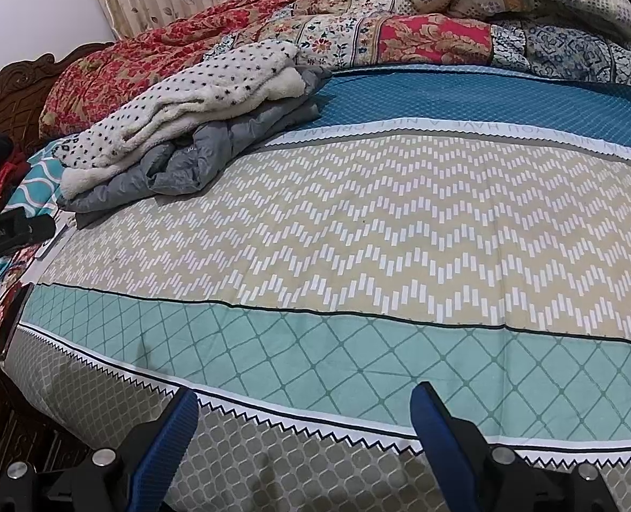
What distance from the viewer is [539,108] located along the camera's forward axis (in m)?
0.403

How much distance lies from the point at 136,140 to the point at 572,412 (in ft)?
1.926

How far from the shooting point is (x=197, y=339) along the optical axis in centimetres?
26.0

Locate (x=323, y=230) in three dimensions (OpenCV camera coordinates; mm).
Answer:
(7, -24, 317)

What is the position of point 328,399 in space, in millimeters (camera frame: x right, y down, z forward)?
(9, 93, 199)

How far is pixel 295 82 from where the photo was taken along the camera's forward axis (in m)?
0.446

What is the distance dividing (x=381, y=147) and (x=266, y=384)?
0.309 meters

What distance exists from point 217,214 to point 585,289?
392 millimetres

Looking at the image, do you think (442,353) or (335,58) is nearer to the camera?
(442,353)

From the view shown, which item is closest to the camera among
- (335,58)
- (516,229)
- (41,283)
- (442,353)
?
(442,353)

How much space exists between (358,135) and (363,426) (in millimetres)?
378

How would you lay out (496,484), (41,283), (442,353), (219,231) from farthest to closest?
(41,283) → (219,231) → (442,353) → (496,484)

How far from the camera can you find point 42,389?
26.4cm

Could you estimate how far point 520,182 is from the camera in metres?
0.296

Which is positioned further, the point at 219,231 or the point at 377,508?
the point at 219,231

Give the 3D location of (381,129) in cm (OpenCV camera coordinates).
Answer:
(9.2, -17.9, 43.1)

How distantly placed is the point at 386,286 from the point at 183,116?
1.289ft

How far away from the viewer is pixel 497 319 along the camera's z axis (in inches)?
8.03

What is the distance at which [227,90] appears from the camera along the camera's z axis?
0.426 metres

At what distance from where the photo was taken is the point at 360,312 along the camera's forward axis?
0.239m

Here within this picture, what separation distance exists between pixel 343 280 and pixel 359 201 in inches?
4.08

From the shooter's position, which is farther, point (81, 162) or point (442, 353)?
point (81, 162)

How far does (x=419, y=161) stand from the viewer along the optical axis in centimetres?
35.2
